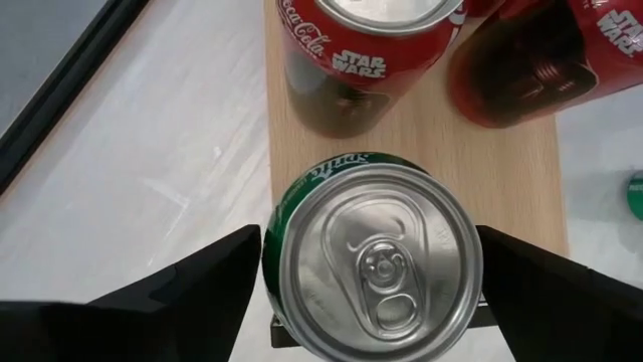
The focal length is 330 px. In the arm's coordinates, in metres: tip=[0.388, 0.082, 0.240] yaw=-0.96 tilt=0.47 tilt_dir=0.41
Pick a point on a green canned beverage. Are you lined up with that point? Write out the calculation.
Green canned beverage: pixel (372, 261)
Going straight down, the gripper lands at: (354, 240)
Offset right in the picture ≈ -0.002 m
Offset up in the picture ≈ -0.003 m
Picture right, in the arm's axes = (cos(yaw), sin(yaw)) = (cos(-0.96), sin(-0.96)) = (0.574, -0.819)
Picture up, in the arm's axes = (-sin(yaw), cos(yaw)) = (0.819, 0.574)
Move = offset right × picture right + offset up × picture up = -0.002 × (0.574, -0.819) + (-0.003) × (0.819, 0.574) = (-0.004, 0.000) m
Target = tip + move = (0.388, 0.082) + (-0.004, 0.000) = (0.384, 0.082) m
Length of the move = √((-0.004)² + 0.000²) = 0.004 m
Lined up (within 0.02 m)? 0.004 < 0.02, so yes
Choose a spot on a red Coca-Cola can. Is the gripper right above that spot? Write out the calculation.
Red Coca-Cola can: pixel (363, 44)
Going straight down, the gripper lands at: (354, 240)
Offset right in the picture ≈ -0.001 m
Offset up in the picture ≈ 0.057 m
Picture right, in the arm's axes = (cos(yaw), sin(yaw)) = (cos(-0.96), sin(-0.96)) = (0.574, -0.819)
Picture up, in the arm's axes = (-sin(yaw), cos(yaw)) = (0.819, 0.574)
Move = offset right × picture right + offset up × picture up = -0.001 × (0.574, -0.819) + 0.057 × (0.819, 0.574) = (0.046, 0.034) m
Target = tip + move = (0.388, 0.082) + (0.046, 0.034) = (0.434, 0.116) m
Length of the move = √(0.046² + 0.034²) = 0.057 m
Lined up (within 0.02 m)? 0.057 ≥ 0.02, so no
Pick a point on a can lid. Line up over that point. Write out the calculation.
Can lid: pixel (383, 16)
Going straight down, the gripper lands at: (354, 240)
Offset right in the picture ≈ 0.003 m
Offset up in the picture ≈ 0.062 m
Picture right, in the arm's axes = (cos(yaw), sin(yaw)) = (cos(-0.96), sin(-0.96)) = (0.574, -0.819)
Picture up, in the arm's axes = (-sin(yaw), cos(yaw)) = (0.819, 0.574)
Move = offset right × picture right + offset up × picture up = 0.003 × (0.574, -0.819) + 0.062 × (0.819, 0.574) = (0.052, 0.033) m
Target = tip + move = (0.388, 0.082) + (0.052, 0.033) = (0.440, 0.115) m
Length of the move = √(0.052² + 0.033²) = 0.062 m
Lined up to begin with (within 0.02 m)? 0.062 ≥ 0.02, so no
